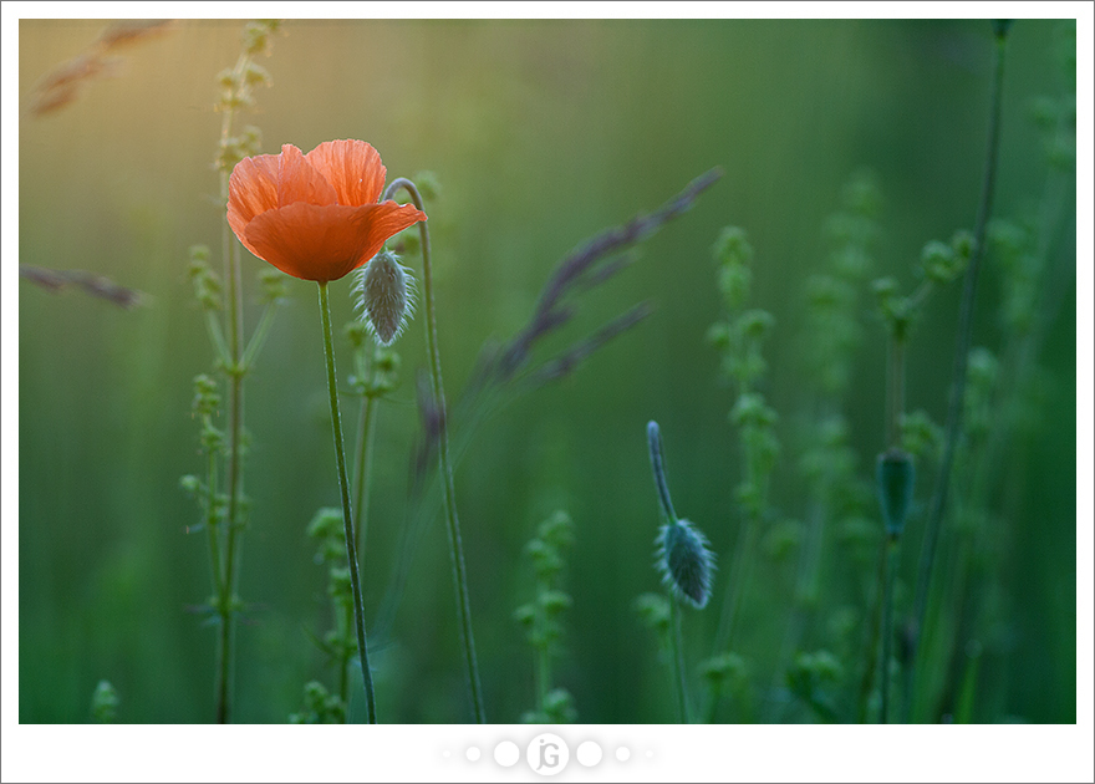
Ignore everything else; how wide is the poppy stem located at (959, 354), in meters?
roughly 0.003 meters
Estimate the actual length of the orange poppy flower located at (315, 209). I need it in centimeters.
roughly 5.3 centimeters
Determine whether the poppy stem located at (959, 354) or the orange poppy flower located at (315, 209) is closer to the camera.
the orange poppy flower
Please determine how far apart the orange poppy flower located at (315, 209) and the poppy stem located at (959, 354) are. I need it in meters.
roughly 0.231 meters
